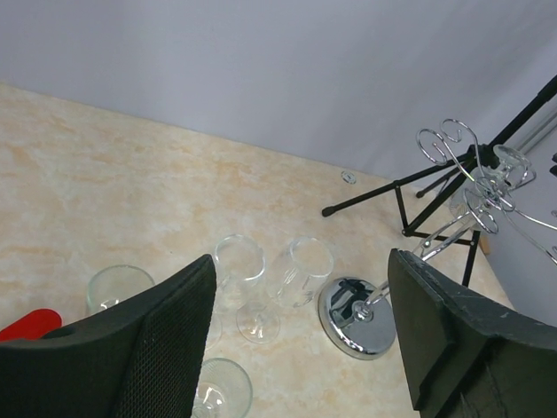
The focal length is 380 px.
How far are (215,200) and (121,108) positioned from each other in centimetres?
25.7

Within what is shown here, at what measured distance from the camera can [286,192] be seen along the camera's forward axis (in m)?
0.797

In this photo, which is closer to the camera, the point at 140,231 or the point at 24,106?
the point at 140,231

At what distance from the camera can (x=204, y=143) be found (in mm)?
792

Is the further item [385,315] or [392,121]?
[392,121]

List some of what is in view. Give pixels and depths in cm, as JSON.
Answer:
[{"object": "rack", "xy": [359, 317], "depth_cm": 62.9}]

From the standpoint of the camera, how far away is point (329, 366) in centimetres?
57.4

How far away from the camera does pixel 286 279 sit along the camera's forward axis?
47.4 centimetres

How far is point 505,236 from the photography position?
3.237 ft

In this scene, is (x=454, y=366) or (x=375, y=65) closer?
(x=454, y=366)

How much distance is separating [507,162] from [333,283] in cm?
33.2

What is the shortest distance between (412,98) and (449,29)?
0.153 metres

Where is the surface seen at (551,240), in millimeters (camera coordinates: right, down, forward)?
(659, 75, 873)

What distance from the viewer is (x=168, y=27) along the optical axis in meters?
0.644

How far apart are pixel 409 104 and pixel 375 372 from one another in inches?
22.02

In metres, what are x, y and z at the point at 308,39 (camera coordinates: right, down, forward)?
(0.054, -0.305, 0.688)

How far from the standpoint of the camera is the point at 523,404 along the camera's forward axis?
0.188ft

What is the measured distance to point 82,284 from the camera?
514 millimetres
